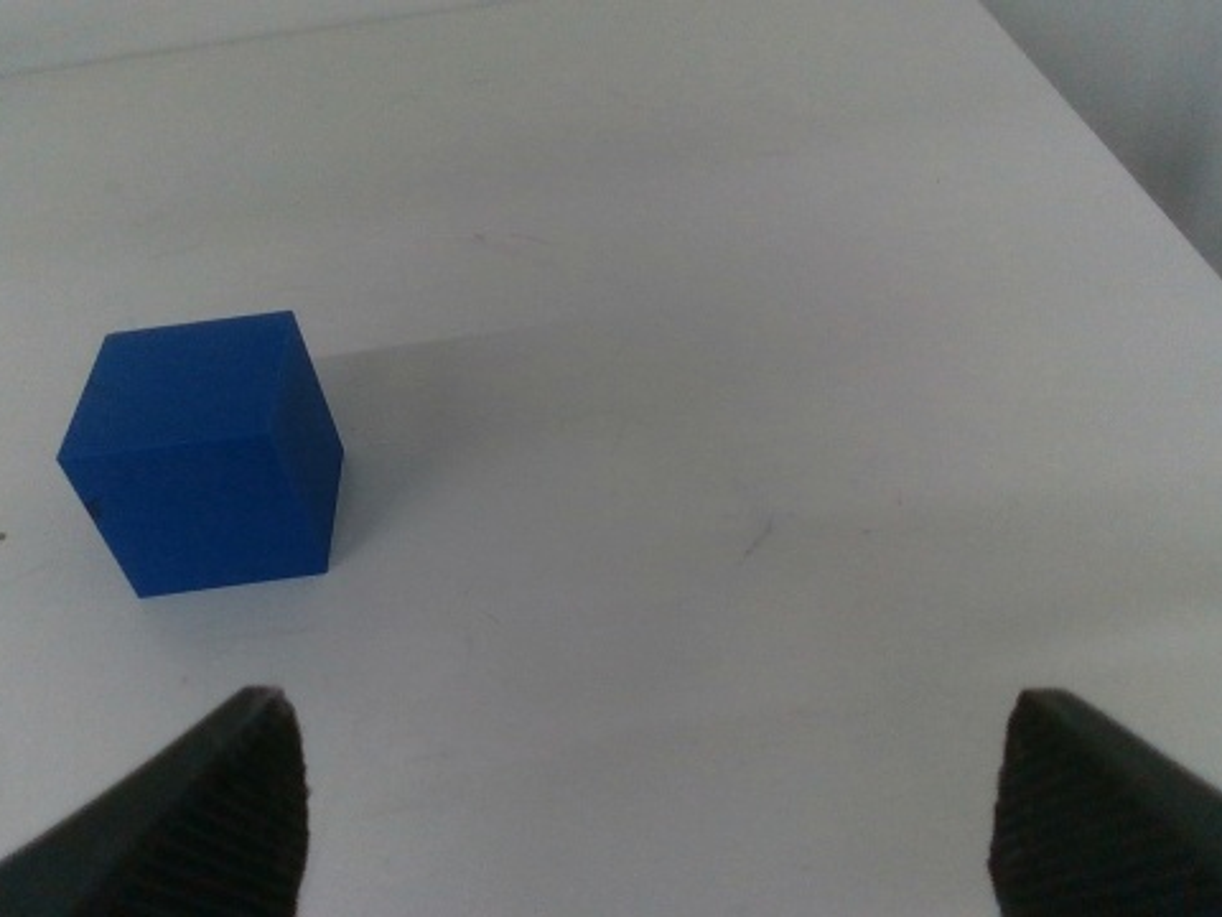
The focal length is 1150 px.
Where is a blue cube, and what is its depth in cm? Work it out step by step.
Location: (199, 457)
Edges: (182, 326), (217, 584)
Apparent size = sqrt((217 - 182)**2 + (584 - 326)**2) = 260 px
Real size ~ 6.8 cm
Distance from the camera = focal length * real size / apparent size = 1150 * 6.8 / 260 = 30.1 cm
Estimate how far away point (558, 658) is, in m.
0.279
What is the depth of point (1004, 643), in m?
0.269
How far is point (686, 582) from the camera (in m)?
0.293
